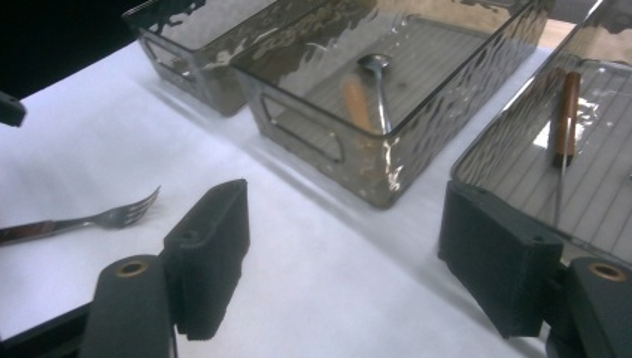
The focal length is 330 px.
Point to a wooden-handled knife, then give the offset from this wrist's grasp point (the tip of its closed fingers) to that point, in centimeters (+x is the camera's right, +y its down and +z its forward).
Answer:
[564, 121], offset (17.9, -5.0, 13.0)

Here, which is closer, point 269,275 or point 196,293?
point 196,293

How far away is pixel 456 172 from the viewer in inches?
6.15

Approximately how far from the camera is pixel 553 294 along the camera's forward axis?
0.067m

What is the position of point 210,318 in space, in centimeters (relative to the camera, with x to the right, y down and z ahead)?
(-2.3, 3.0, 7.0)

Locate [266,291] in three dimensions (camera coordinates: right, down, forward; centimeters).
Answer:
(-3.3, 7.4, 21.3)

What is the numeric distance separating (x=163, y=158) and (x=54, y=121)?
18.4 cm

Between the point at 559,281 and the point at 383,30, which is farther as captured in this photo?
the point at 383,30

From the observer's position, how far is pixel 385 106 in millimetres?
301

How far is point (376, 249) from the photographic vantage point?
219 millimetres

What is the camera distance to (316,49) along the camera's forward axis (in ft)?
1.035

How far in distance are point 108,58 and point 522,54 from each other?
51.5 centimetres

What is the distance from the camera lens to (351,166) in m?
0.220

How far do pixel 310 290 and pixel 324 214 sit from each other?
0.058 meters

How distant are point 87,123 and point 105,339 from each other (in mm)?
404

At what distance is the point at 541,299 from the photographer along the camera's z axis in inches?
2.74

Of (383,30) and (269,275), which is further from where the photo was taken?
(383,30)

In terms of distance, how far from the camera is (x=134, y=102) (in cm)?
38.1
